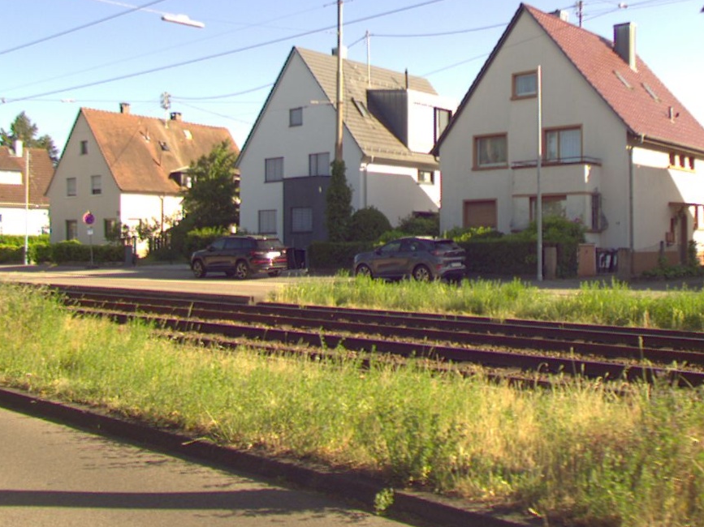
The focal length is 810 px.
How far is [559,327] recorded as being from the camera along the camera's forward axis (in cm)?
1272

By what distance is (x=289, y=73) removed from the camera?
142 feet

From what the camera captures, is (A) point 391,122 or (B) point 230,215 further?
(B) point 230,215

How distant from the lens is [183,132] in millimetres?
64845

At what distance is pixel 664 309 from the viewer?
13.1 m

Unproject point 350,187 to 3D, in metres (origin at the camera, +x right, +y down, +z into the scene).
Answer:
(-0.05, -3.05, 33.38)

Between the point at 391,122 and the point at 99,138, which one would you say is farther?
the point at 99,138

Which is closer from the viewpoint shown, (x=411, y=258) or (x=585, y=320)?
(x=585, y=320)

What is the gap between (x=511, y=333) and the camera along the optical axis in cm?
1158

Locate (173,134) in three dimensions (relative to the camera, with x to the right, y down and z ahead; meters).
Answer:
(-14.04, -9.88, 63.90)

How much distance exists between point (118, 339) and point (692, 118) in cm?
3568

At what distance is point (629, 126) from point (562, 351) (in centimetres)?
2361

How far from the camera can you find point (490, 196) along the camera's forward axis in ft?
115

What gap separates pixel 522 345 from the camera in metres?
10.7

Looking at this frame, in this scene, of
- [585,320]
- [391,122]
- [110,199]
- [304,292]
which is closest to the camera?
[585,320]

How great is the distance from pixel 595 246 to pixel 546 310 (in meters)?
15.6

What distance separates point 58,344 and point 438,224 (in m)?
29.9

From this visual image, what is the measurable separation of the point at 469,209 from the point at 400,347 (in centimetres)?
2583

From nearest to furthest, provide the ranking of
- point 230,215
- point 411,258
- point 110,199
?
point 411,258 → point 230,215 → point 110,199

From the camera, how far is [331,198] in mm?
33571

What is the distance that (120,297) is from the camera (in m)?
21.1

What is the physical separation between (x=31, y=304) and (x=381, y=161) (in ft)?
103

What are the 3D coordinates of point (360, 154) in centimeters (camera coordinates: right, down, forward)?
(46, -529, 4006)
